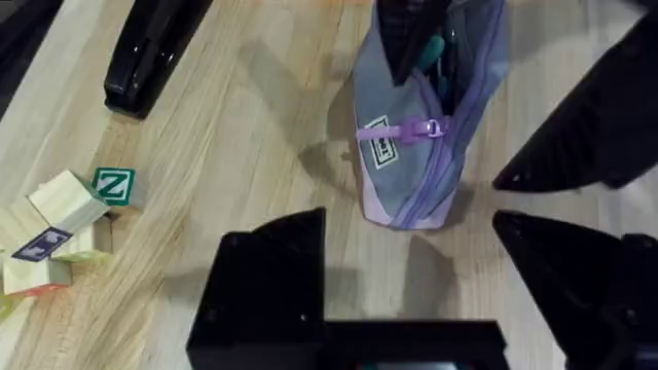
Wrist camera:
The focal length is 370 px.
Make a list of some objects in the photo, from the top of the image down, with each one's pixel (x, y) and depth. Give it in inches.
- black stapler: [154, 35], 12.7 in
- gray pencil case: [412, 153], 10.7 in
- wooden alphabet block: [118, 187], 11.3 in
- wooden alphabet block: [68, 202], 9.9 in
- wooden alphabet block: [94, 243], 10.9 in
- wooden alphabet block: [42, 246], 10.0 in
- wooden alphabet block: [20, 276], 10.2 in

